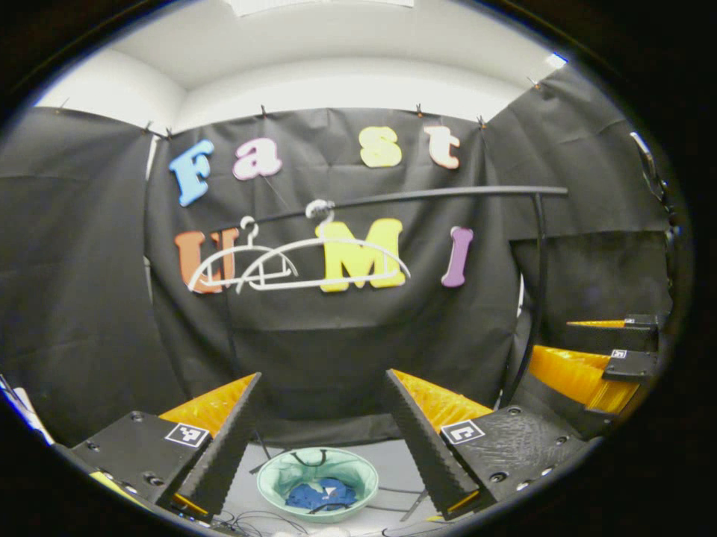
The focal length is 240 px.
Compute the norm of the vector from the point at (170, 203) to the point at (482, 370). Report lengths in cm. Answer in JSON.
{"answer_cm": 165.4}
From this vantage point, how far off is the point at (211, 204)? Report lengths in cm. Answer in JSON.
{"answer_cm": 84.1}
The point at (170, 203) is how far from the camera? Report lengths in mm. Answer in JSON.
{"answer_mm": 796}
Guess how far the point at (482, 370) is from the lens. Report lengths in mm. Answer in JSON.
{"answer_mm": 887}
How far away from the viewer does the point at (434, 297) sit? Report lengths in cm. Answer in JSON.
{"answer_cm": 92.9}
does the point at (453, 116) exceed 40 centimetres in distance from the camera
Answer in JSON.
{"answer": true}
